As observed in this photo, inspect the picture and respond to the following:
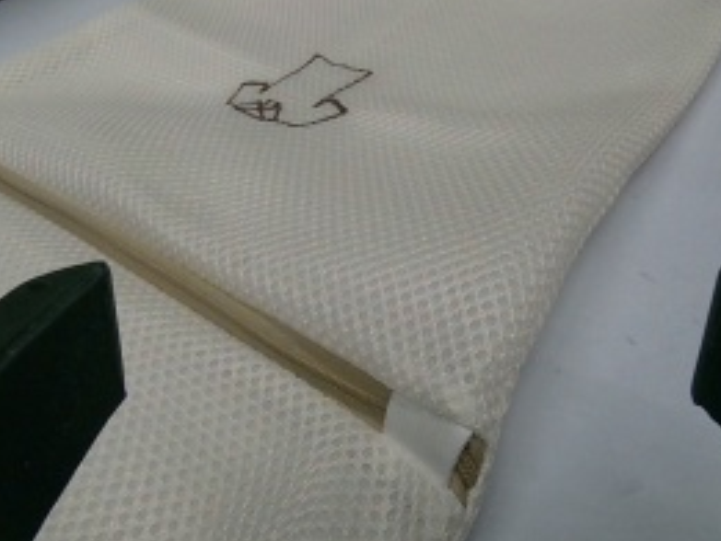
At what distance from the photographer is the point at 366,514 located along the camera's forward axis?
0.143 m

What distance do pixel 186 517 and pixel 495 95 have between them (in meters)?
0.204

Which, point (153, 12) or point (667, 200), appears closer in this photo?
point (667, 200)

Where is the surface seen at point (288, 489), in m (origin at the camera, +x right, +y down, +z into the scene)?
(-0.018, 0.055, 0.151)

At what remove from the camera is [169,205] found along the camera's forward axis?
206 millimetres

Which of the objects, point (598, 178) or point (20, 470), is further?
point (598, 178)

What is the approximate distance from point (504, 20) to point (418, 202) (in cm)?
15.6

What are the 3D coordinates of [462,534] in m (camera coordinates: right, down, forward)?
(0.023, 0.061, 0.139)

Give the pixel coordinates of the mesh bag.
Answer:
(321,208)

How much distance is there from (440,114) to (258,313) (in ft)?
0.408

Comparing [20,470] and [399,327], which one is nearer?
[20,470]

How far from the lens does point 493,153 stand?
228 millimetres

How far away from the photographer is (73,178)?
0.728 ft

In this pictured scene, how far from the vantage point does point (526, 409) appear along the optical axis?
0.540 feet

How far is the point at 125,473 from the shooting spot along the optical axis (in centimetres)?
15.6

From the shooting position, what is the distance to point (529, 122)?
0.797 ft

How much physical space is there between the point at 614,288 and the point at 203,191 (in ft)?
0.467

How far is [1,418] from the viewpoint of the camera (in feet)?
0.211
